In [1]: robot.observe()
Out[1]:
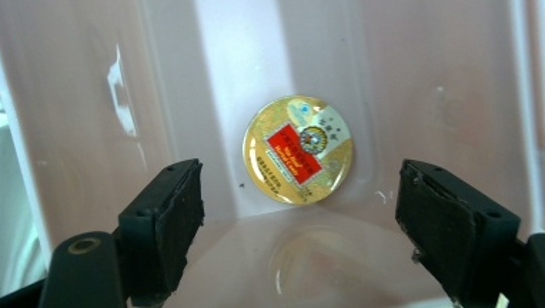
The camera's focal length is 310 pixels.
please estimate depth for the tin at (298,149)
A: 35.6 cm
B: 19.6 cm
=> B: 19.6 cm
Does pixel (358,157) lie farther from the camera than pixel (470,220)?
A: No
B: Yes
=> B: Yes
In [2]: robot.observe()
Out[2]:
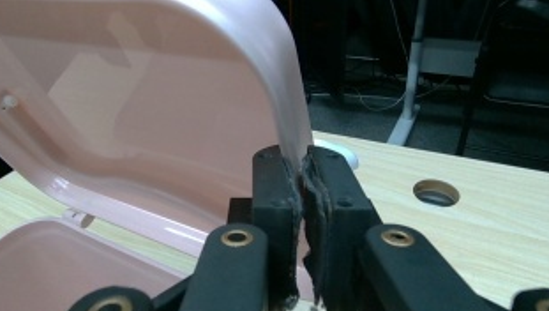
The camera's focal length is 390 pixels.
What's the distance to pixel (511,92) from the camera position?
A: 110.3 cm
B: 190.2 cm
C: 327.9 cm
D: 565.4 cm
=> A: 110.3 cm
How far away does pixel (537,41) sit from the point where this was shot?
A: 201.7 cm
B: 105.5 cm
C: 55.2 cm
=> B: 105.5 cm
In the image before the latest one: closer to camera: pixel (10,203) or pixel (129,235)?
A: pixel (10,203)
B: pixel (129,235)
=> B: pixel (129,235)
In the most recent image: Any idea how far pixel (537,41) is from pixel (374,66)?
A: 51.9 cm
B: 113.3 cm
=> B: 113.3 cm
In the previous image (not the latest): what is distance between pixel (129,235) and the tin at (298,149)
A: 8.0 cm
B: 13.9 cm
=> B: 13.9 cm
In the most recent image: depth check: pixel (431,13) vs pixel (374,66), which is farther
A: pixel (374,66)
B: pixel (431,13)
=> A: pixel (374,66)
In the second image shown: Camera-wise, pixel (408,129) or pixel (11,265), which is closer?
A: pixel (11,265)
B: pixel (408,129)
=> A: pixel (11,265)
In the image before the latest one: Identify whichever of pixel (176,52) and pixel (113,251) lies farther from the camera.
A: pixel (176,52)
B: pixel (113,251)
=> A: pixel (176,52)
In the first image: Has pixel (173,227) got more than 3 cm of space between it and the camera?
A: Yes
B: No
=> A: Yes
